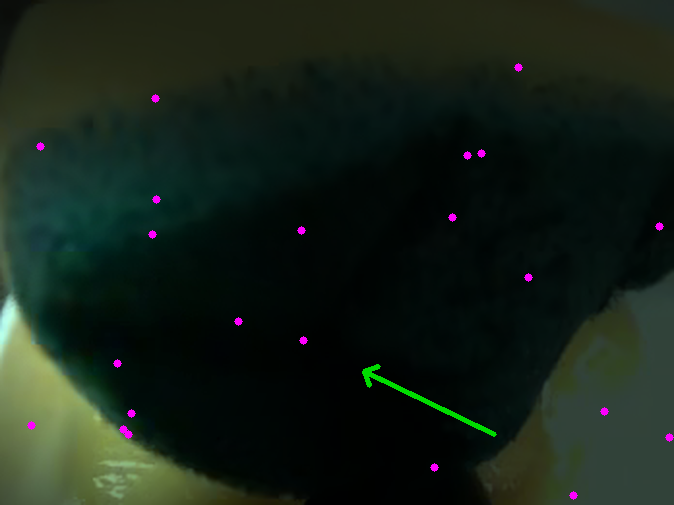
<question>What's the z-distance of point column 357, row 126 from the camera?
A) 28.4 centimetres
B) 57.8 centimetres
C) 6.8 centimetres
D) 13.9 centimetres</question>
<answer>C</answer>
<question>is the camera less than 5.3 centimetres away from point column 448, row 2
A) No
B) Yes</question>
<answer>A</answer>
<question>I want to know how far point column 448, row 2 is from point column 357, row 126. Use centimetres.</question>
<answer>2.0 centimetres</answer>
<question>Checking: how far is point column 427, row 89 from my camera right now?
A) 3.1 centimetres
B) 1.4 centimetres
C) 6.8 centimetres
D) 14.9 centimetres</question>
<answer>C</answer>
